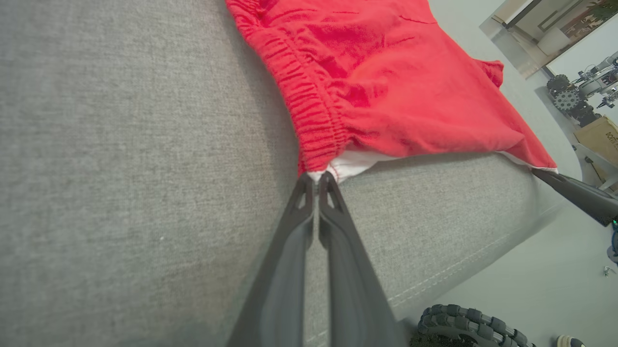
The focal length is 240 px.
**Question:** distance from camera to the point at (409, 22)?
**Answer:** 224 mm

**Question:** How far is the point at (229, 45) from me, looking through this camera?
**Answer:** 127 mm

**Question:** Which has the larger distance to the camera, the point at (521, 89) or the point at (291, 79)?
**Answer:** The point at (521, 89)

**Question:** whether the point at (502, 185) is farther from the viewer than the point at (214, 211)
(Y/N)
**Answer:** Y

**Question:** Tell me the distance from the camera to the point at (507, 100).
**Answer:** 257 mm

**Question:** Length of the straight line joining the point at (291, 79) and the point at (507, 100)?
**Answer:** 273 mm

**Question:** Let me check the distance from the point at (521, 89) to the point at (502, 185).
**Answer:** 281 mm

